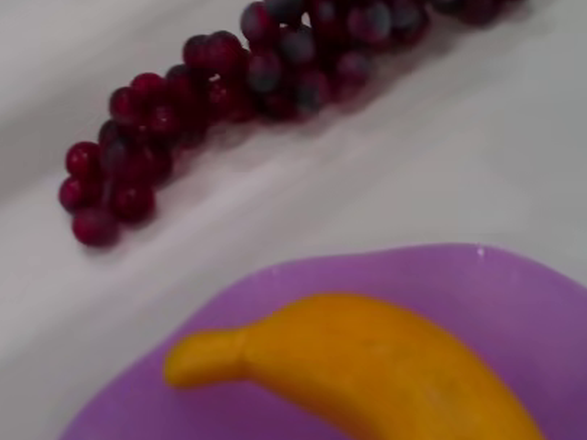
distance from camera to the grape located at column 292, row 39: 15.1 inches.
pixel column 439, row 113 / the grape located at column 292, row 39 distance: 2.9 inches.
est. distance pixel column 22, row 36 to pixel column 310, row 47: 6.8 inches.
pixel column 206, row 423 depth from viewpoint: 10.5 inches.
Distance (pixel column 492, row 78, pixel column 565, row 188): 2.9 inches.
